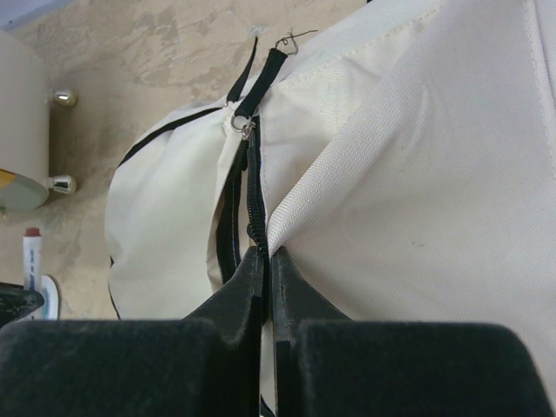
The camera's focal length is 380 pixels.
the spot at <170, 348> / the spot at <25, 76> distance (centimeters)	52.2
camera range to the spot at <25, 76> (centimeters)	43.5
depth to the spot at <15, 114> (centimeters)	41.1
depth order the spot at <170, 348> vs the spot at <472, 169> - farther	spot at <472, 169>
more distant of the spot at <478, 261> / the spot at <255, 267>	spot at <478, 261>
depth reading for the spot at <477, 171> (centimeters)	20.4
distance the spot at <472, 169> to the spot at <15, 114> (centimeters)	45.5
